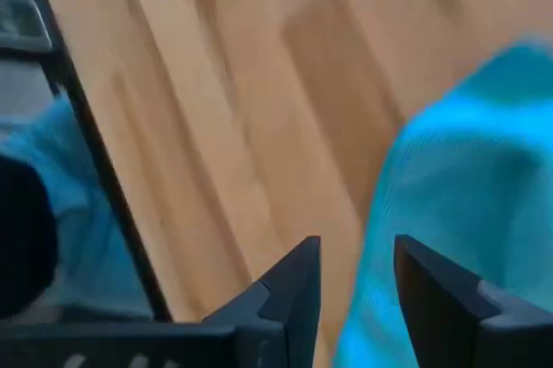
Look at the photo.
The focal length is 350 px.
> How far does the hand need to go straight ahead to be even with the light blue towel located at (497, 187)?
0.050m ahead.
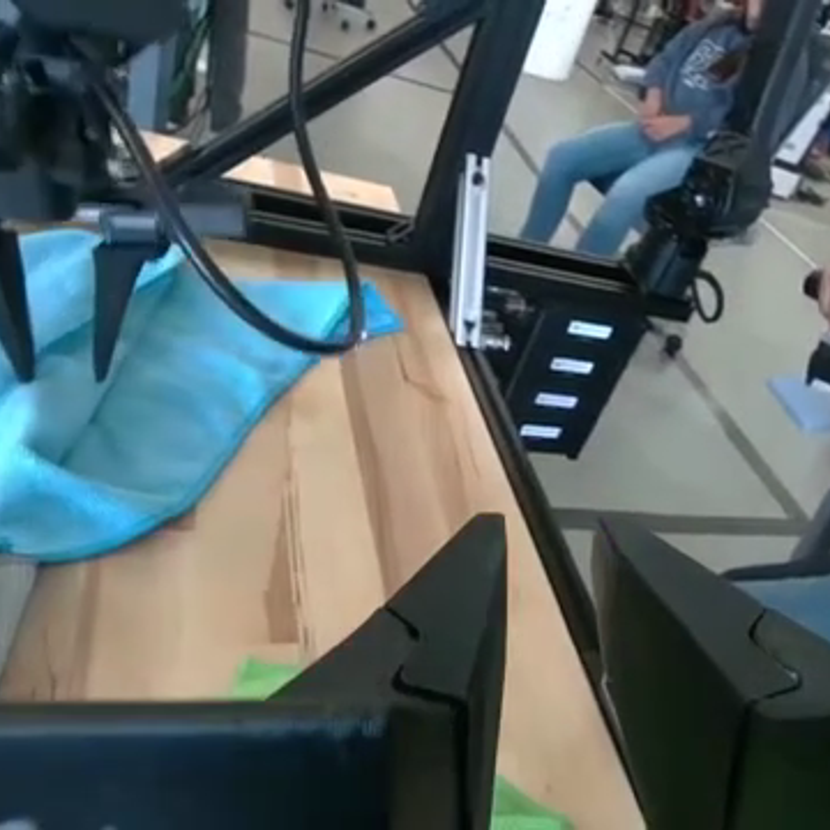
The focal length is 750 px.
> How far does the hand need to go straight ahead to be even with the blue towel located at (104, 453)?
0.240m ahead.
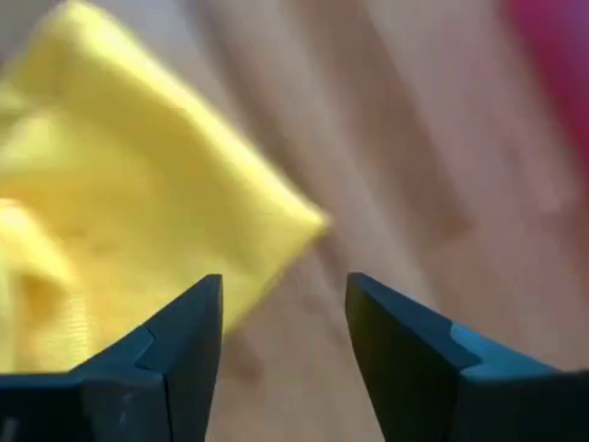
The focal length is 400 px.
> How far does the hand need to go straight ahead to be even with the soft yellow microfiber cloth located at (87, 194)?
0.081m ahead.
